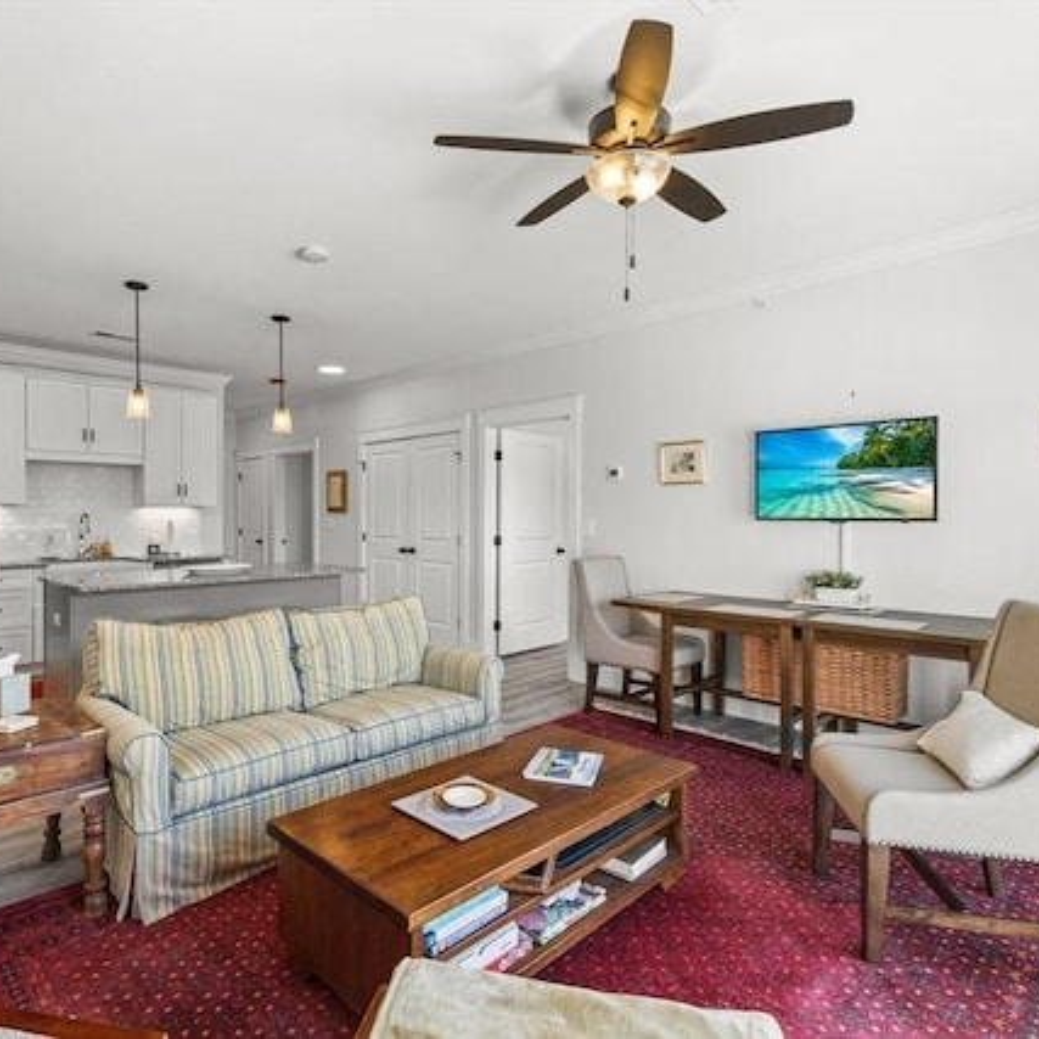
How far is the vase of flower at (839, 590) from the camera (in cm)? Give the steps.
Edge pixels: (804, 582), (865, 582)
Real size ≈ 31.6 cm
Apparent size = 865 - 804 = 61 px
Focal length ≈ 700 px
Depth = focal length × real size / apparent size = 700 × 31.6 / 61 = 362.6 cm
